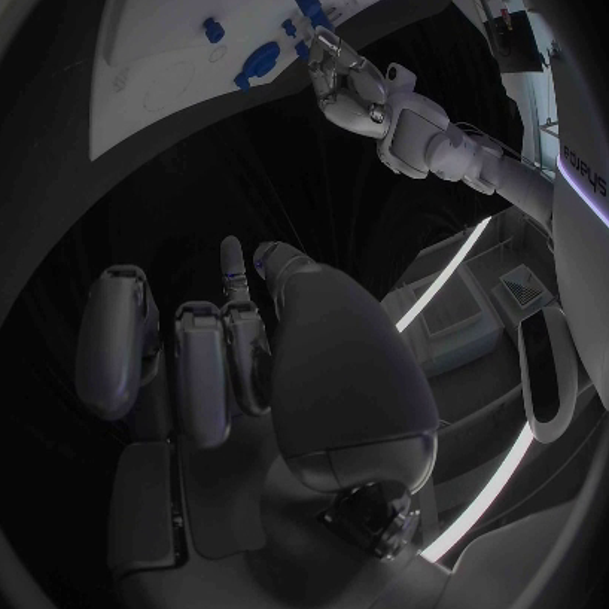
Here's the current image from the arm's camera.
<question>Check: the spot at (243, 96) nearer than 60 cm to camera?</question>
<answer>yes</answer>
<question>How far off is the spot at (448, 328) from whoever took this picture? (Unit: cm) Number only.</question>
<answer>178.1</answer>
<question>Depth estimate for the spot at (240, 94), please. (Unit: cm) Number only.</question>
<answer>28.6</answer>
